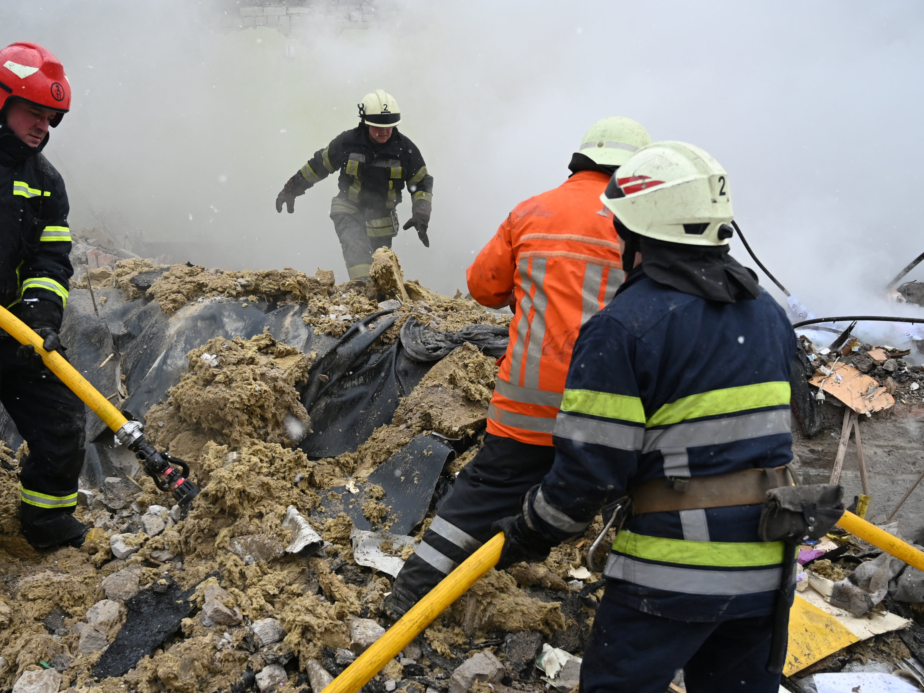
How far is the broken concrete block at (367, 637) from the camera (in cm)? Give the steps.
Opposite edges: (357, 617), (357, 654)
Physical span ≈ 14.1 cm
Apparent span = 654 - 617 = 37 px
Focal length ≈ 710 px
Distance = focal length · physical span / apparent span = 710 · 14.1 / 37 = 270.6 cm
